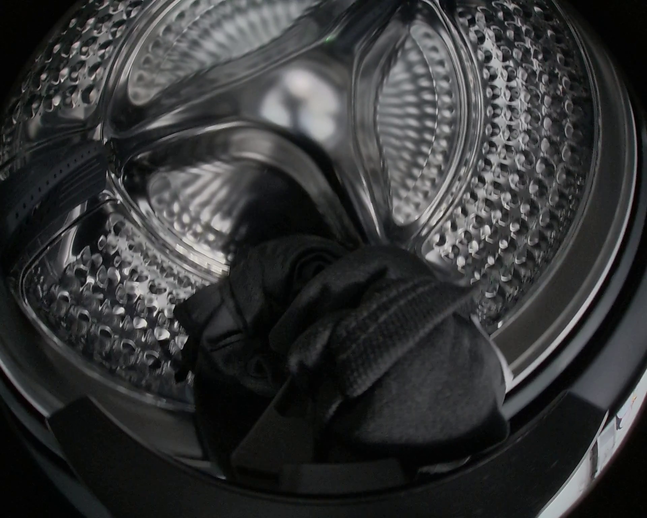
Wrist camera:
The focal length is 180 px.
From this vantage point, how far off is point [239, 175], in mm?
About 164 mm
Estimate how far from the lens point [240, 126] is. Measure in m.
About 0.131 m
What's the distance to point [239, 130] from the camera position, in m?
About 0.133 m
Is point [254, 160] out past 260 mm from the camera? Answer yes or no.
No
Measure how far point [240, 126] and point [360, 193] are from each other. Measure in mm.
About 145 mm
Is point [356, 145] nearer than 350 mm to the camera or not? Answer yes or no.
Yes
